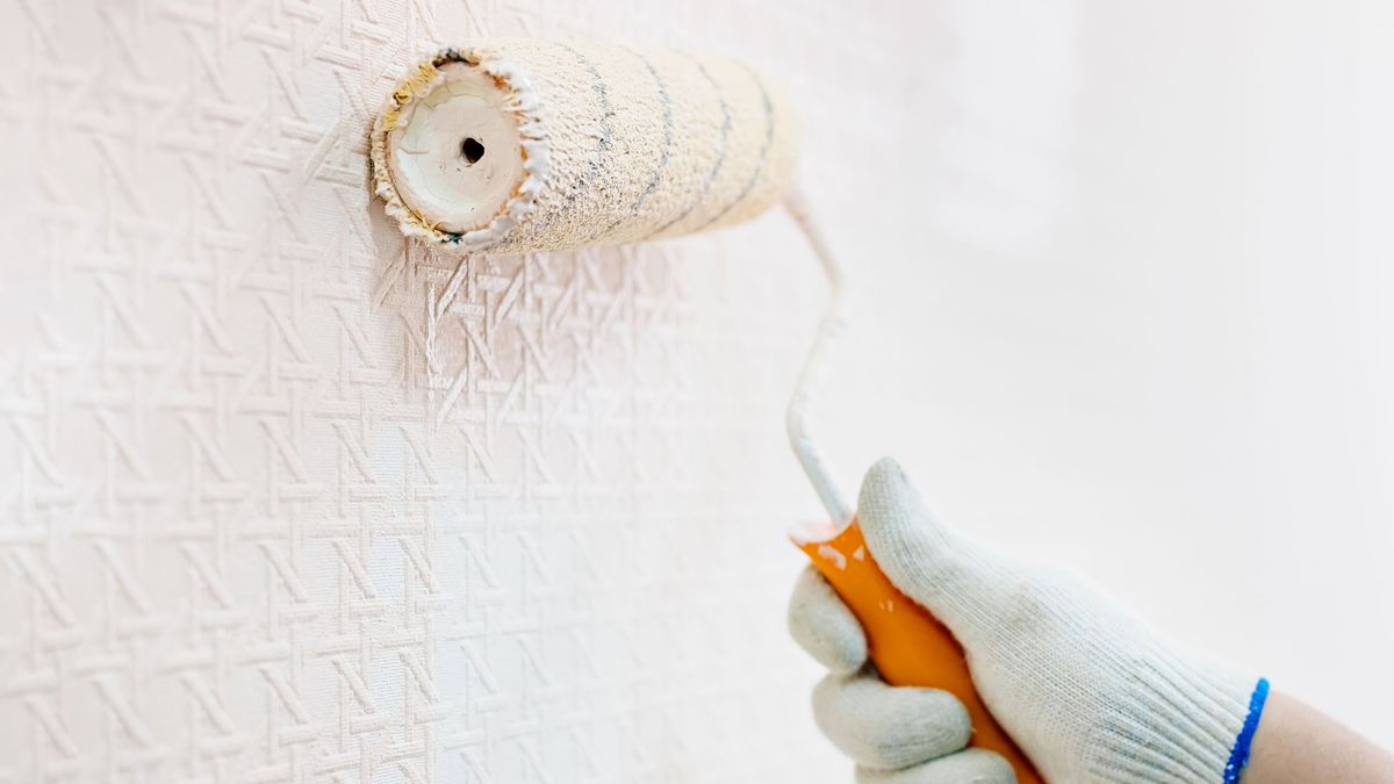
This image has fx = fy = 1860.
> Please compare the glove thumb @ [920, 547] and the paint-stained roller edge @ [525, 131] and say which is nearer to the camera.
paint-stained roller edge
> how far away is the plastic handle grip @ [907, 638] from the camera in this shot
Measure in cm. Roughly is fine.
61
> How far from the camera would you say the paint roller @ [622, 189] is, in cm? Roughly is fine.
56
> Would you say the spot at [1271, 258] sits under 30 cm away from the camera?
No
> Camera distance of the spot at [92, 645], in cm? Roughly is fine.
51
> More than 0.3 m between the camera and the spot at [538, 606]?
Yes
